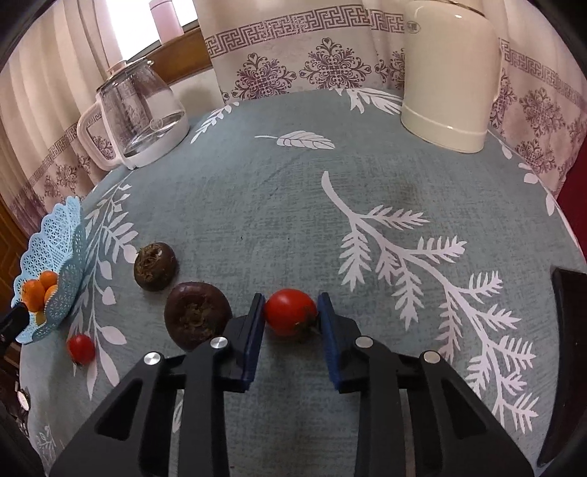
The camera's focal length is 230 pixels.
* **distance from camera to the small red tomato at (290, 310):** 10.9cm
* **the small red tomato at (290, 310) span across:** 2.5cm
